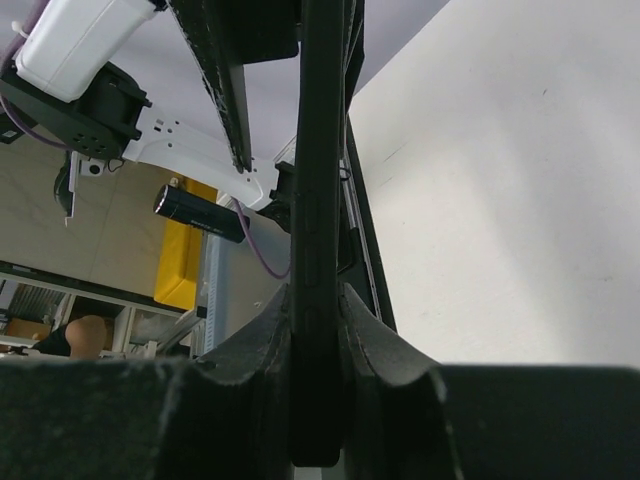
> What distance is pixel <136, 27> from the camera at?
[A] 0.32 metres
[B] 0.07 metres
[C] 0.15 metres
A
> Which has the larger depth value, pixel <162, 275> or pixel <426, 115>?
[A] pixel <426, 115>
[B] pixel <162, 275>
B
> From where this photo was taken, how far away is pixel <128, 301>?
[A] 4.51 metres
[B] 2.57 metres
B
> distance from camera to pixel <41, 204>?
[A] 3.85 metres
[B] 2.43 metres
B
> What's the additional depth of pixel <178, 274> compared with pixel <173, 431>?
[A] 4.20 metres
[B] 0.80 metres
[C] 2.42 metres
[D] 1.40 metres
C
